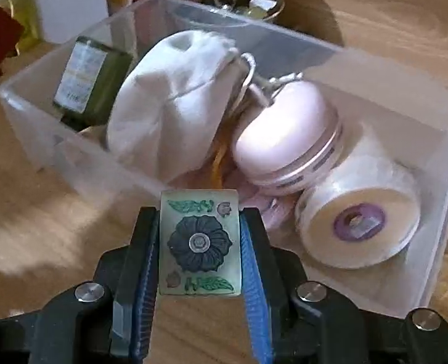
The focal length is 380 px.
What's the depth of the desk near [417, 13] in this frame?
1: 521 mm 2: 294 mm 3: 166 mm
2
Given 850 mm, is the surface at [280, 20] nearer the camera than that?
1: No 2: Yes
2
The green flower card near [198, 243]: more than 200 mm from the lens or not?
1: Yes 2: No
2
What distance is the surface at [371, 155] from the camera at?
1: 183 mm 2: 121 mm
1
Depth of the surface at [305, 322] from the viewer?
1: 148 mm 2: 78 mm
2
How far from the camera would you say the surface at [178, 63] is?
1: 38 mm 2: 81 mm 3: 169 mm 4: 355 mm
3
